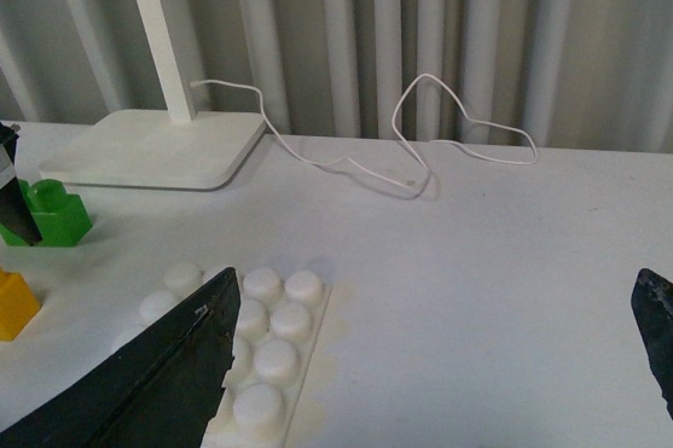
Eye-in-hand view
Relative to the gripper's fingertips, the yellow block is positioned 273 mm left, 185 mm down and 173 mm forward.
